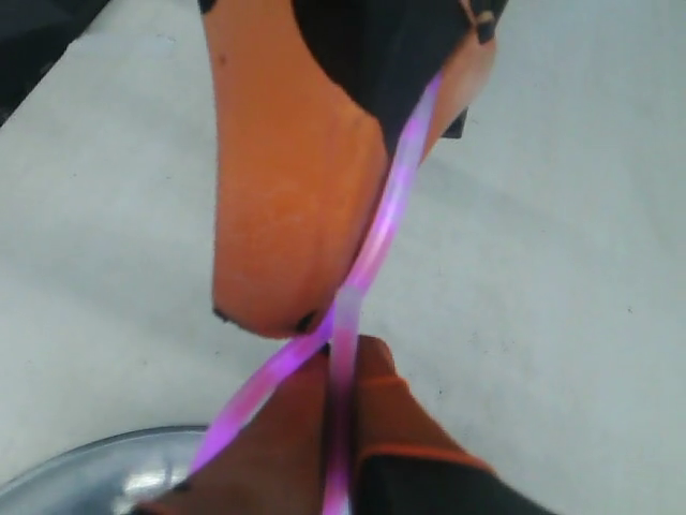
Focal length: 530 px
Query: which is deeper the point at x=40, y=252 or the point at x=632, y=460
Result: The point at x=632, y=460
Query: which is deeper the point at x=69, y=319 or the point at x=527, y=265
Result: The point at x=527, y=265
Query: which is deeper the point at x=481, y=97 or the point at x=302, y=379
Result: The point at x=481, y=97
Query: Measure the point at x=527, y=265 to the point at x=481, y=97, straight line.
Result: Around 164 mm
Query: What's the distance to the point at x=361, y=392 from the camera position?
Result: Around 90 mm
